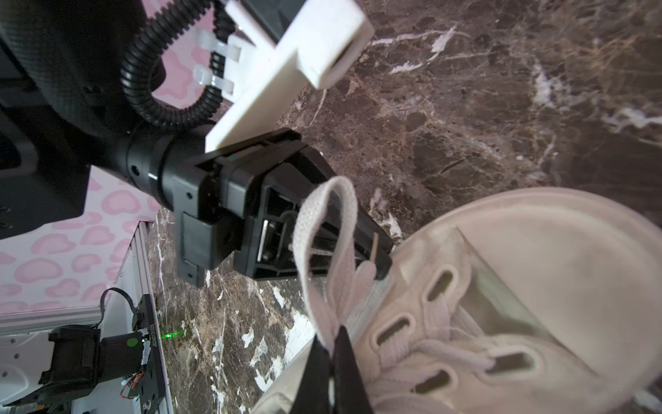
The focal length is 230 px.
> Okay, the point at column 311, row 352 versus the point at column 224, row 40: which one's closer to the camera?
point at column 311, row 352
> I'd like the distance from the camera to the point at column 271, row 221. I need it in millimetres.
116
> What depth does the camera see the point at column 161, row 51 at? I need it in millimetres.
103
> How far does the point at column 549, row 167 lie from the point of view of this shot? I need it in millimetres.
136
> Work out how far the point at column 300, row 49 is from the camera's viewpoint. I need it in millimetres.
91
